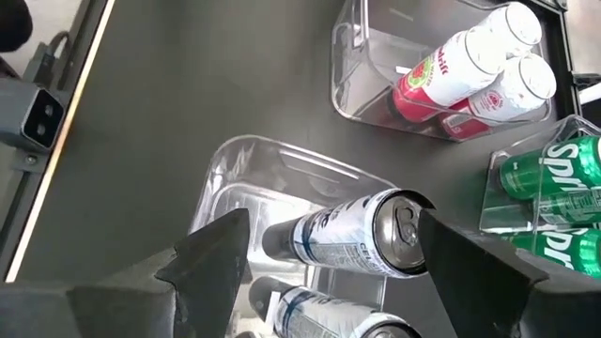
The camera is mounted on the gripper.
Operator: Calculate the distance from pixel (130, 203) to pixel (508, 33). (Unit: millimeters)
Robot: 433 mm
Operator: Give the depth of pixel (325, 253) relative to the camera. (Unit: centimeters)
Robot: 25 cm
